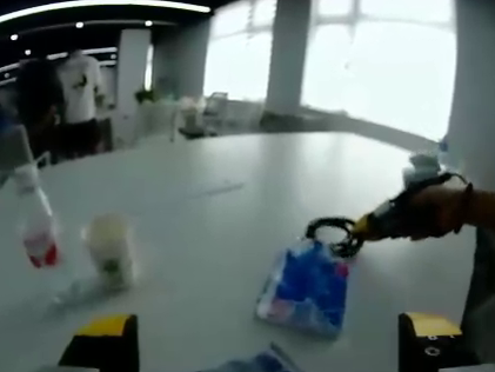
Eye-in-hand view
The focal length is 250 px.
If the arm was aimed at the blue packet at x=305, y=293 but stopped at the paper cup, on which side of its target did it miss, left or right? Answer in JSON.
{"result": "left"}
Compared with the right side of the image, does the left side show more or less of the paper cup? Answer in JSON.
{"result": "more"}
